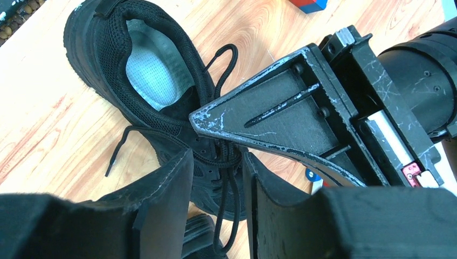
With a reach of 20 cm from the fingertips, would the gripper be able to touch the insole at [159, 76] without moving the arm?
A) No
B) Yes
B
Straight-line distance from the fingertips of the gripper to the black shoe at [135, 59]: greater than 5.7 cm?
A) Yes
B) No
A
